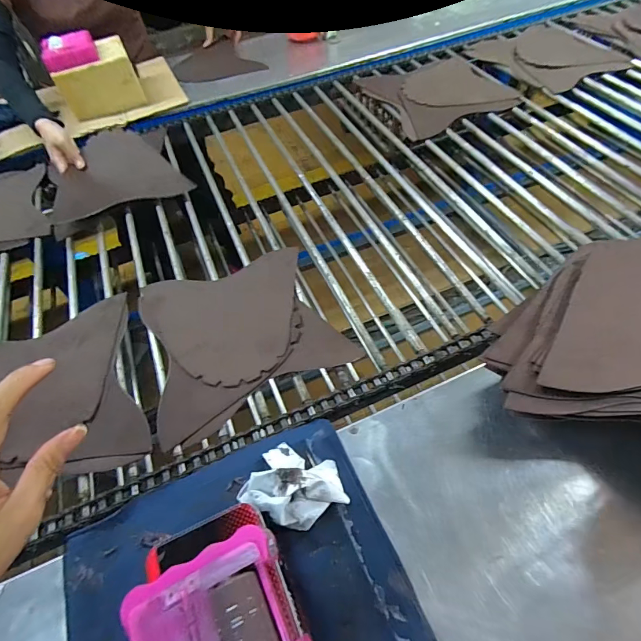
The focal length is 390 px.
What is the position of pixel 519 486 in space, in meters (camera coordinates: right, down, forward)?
(0.216, 0.180, 0.420)

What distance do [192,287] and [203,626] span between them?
0.469 meters

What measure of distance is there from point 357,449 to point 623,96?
39.83 inches

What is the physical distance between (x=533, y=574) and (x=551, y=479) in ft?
0.318

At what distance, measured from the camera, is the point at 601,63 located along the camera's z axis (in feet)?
3.154

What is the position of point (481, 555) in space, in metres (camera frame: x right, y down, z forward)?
(0.161, 0.235, 0.387)

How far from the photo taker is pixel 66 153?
78.3cm

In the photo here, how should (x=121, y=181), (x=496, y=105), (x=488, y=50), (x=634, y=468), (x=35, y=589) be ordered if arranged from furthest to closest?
(x=488, y=50)
(x=496, y=105)
(x=121, y=181)
(x=634, y=468)
(x=35, y=589)

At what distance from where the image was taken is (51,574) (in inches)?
15.33

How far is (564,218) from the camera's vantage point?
2.202 feet

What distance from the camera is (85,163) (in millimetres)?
793

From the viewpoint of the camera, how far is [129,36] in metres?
1.141

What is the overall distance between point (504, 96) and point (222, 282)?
0.779m

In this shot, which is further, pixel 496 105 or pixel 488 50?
pixel 488 50

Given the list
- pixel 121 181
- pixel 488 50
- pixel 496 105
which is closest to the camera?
pixel 121 181

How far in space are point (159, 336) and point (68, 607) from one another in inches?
13.04

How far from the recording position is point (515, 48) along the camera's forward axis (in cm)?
104.0

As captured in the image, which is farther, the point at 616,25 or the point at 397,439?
the point at 616,25

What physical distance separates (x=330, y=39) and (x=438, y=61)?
325 millimetres

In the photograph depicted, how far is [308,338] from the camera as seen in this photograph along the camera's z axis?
0.559 metres

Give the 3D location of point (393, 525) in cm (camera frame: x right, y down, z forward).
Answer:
(7.6, 21.4, 40.4)

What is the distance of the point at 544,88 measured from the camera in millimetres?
891

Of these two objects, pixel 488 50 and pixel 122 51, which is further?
pixel 488 50
